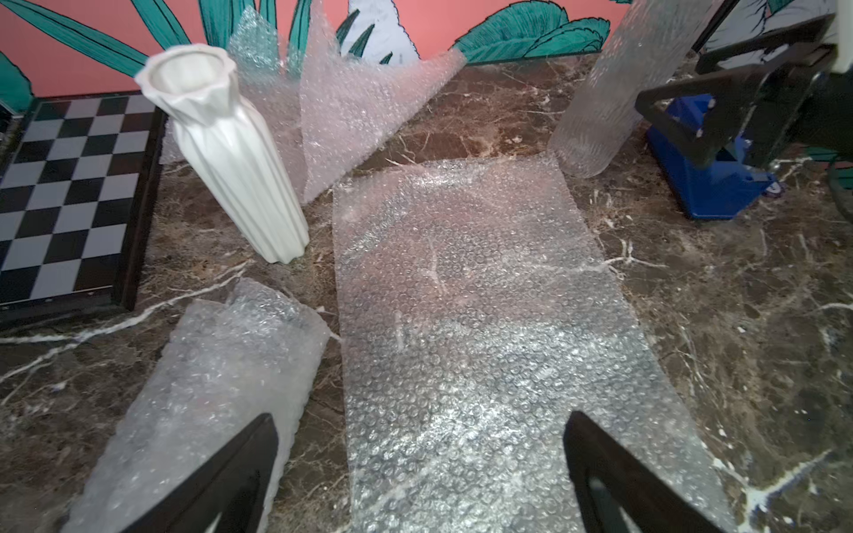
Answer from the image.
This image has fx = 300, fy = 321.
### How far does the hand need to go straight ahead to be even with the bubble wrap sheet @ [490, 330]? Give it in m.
0.179 m ahead.

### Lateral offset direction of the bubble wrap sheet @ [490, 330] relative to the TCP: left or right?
Going by the photo, right.

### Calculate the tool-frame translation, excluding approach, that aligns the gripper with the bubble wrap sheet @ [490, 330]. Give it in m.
Shift 0.073 m to the right and 0.110 m down.

